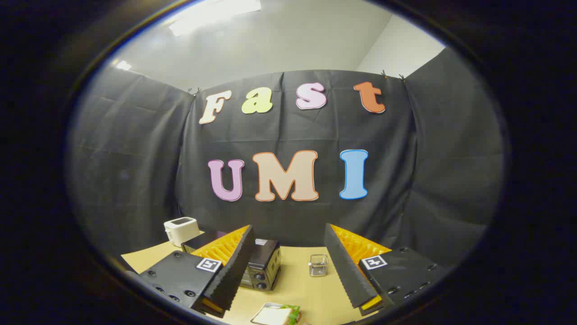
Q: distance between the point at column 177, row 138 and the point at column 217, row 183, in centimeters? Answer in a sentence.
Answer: The distance is about 58.4 centimeters.
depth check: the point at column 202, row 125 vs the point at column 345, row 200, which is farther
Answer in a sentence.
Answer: I'd go with the point at column 202, row 125.
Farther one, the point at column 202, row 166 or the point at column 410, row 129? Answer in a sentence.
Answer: The point at column 202, row 166 lies farther out.
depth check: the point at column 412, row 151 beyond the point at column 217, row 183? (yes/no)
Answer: No.
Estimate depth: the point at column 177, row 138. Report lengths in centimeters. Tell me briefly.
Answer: Roughly 90.1 centimeters.
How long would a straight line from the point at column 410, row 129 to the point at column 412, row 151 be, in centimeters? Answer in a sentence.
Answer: They're about 15.9 centimeters apart.
